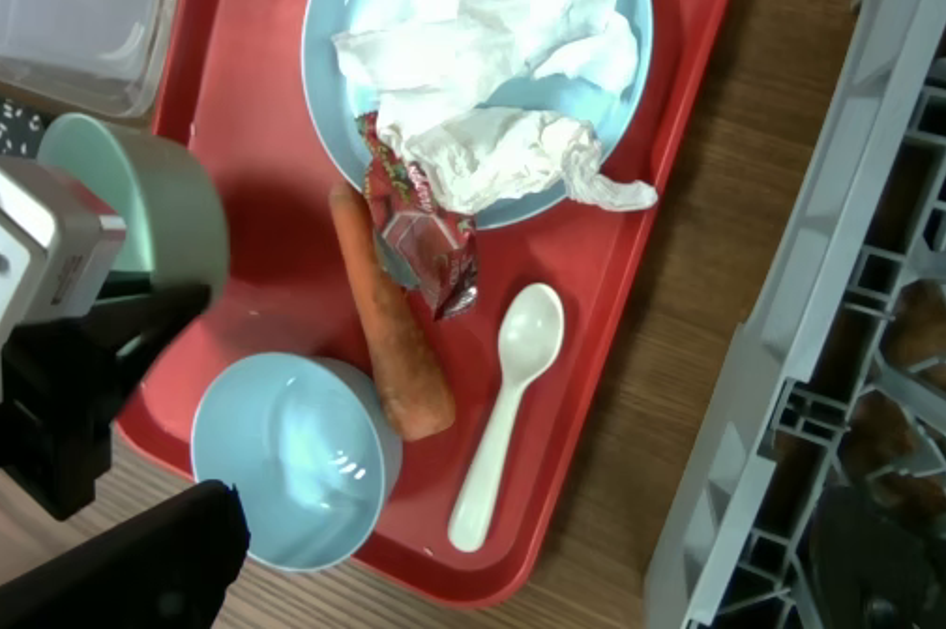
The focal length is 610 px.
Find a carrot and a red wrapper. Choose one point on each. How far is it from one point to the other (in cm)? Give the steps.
Carrot: pixel (407, 373), depth ≈ 31.0 cm
Red wrapper: pixel (428, 234), depth ≈ 30.3 cm
Gap in the image plane ≈ 7.1 cm
Depth gap = 31.0 − 30.3 = 0.7 cm
Distance = √(gap in the image plane² + depth gap²) = √(7.1² + 0.7²) = 7.1 cm
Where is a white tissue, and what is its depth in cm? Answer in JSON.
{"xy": [502, 150], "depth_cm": 28.4}
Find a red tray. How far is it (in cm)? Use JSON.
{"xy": [233, 103], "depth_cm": 36.4}
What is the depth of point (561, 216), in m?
0.32
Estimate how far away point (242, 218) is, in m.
0.37
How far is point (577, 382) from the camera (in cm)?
31.3
